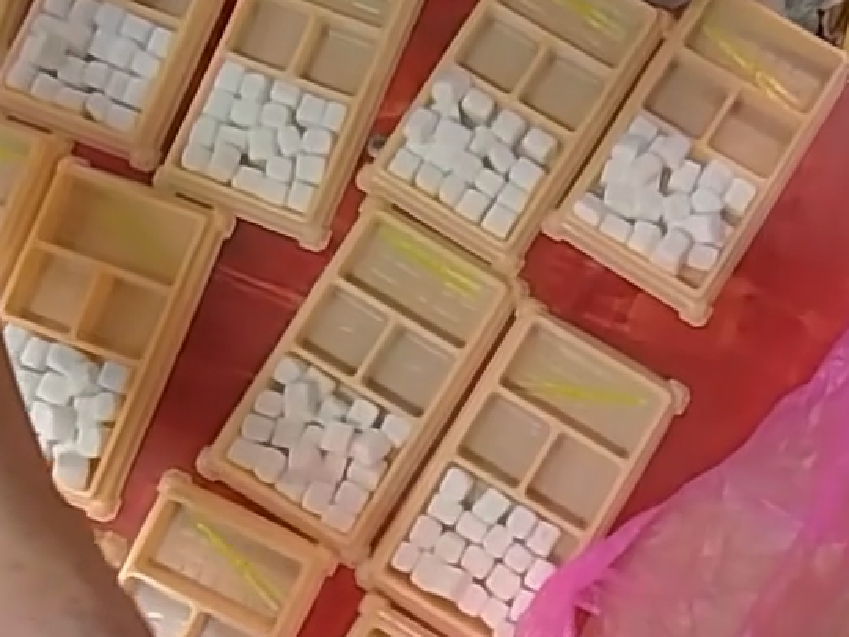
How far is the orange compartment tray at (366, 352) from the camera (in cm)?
41.4
